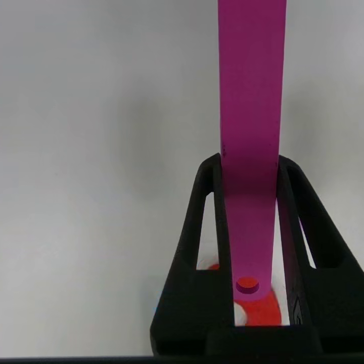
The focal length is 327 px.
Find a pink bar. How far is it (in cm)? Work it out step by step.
Pixel: (252, 101)
Endpoints: (221, 163), (277, 163)
Apparent span = 277 - 221 = 56 px
True span: about 2.0 cm
Depth = focal length * true span / apparent span = 327 * 2.0 / 56 = 11.7 cm
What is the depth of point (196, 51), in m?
0.176
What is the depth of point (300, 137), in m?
0.183
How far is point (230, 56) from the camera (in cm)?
10.2
